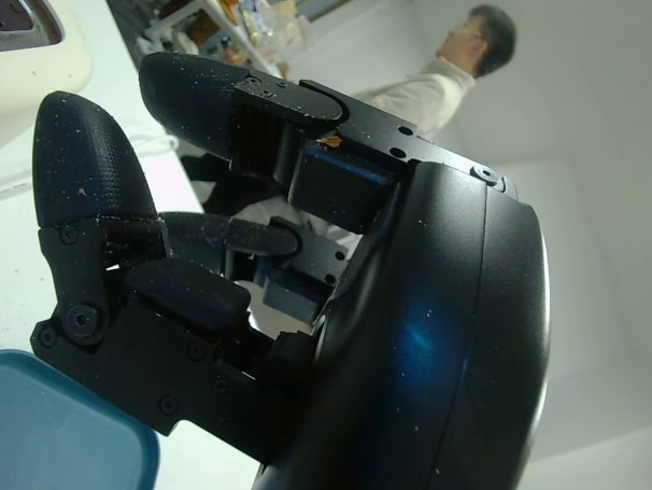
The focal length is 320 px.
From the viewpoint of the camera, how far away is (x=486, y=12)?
1.064 metres

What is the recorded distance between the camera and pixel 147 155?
0.449 meters

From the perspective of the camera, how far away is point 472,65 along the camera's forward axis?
109.9cm

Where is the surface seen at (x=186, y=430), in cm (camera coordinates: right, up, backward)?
(-14.8, -19.7, -34.4)

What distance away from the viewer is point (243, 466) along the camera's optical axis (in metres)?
0.429

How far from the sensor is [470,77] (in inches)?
43.75

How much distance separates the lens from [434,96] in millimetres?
1062

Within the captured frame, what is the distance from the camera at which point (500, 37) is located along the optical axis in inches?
41.65

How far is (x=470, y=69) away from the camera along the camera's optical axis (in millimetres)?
1104

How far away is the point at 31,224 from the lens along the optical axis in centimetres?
25.5
